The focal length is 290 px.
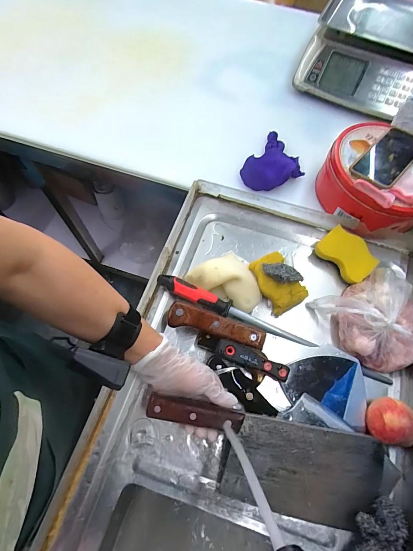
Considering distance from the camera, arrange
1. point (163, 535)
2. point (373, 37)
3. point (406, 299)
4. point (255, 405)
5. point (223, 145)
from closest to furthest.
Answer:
point (255, 405), point (406, 299), point (163, 535), point (373, 37), point (223, 145)

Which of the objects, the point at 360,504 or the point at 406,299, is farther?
the point at 406,299

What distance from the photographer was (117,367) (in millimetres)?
363

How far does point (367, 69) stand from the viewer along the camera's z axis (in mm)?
706

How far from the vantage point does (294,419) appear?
43.7 centimetres

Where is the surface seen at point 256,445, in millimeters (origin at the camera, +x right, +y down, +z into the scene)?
(72, 243, 416)

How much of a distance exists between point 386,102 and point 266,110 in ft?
0.971

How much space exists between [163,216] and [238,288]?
868 mm

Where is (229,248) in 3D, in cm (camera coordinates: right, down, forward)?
(4.6, -5.4, 59.8)

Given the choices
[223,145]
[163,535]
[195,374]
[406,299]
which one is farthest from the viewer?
[223,145]

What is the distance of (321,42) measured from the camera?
2.398 feet

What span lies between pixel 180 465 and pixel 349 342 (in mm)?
329

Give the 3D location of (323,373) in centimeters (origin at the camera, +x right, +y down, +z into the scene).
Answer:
(18.8, 15.8, 46.7)

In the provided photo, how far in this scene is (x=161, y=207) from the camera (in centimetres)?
127.8

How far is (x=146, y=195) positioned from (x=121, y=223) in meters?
0.221

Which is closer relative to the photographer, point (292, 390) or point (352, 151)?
point (292, 390)

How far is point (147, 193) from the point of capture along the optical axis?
124.7cm

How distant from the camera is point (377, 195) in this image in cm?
50.3

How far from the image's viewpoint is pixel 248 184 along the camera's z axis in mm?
645

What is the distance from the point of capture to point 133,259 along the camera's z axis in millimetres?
1273

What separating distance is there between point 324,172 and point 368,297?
277 millimetres

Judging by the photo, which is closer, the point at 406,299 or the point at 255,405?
the point at 255,405

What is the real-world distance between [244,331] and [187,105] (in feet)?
2.416
